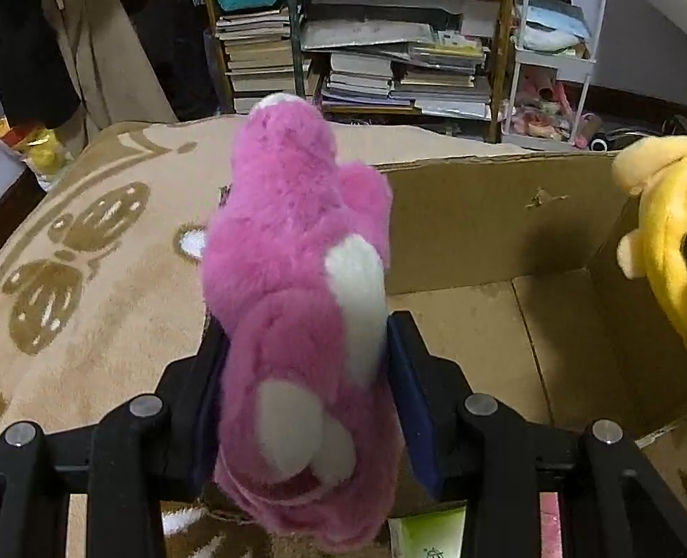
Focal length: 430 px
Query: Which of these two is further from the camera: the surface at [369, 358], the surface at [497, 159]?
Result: surface at [497, 159]
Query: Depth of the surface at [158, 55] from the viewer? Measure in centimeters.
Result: 89.7
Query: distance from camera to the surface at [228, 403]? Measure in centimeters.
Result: 8.1
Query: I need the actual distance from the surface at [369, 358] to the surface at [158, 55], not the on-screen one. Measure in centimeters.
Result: 107.8
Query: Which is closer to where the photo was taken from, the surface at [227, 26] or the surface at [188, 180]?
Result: surface at [188, 180]
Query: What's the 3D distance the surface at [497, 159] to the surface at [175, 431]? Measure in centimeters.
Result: 19.0
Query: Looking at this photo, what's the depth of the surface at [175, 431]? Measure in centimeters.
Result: 7.2
